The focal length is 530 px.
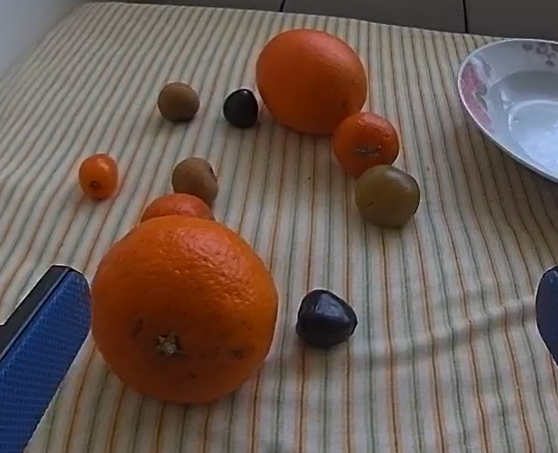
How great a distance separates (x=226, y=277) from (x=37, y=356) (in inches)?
3.97

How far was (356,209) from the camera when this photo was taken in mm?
287

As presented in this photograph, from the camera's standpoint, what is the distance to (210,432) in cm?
19.8

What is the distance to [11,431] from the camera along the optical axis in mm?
78

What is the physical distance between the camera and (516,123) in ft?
1.073

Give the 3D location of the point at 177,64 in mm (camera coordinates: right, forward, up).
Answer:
(-79, 384, 121)

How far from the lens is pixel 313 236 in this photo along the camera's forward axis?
27.0 cm

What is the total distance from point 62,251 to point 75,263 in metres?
0.011

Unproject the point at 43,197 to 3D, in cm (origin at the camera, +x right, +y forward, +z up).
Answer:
(-13.5, 28.5, 1.2)

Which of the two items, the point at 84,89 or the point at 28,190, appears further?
the point at 84,89

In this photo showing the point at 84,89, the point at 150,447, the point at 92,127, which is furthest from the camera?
the point at 84,89

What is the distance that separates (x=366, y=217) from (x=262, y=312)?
10.3 cm

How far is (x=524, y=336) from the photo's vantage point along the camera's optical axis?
8.84 inches

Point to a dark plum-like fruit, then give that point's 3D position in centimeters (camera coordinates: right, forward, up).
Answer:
[325, 317], at (1.9, 21.8, -3.8)

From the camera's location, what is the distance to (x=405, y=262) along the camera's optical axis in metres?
0.258

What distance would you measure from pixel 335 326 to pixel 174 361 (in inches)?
2.76

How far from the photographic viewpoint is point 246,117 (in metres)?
0.330

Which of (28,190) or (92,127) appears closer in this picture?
(28,190)

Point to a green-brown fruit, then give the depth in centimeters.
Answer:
(386, 197), 26.5 centimeters
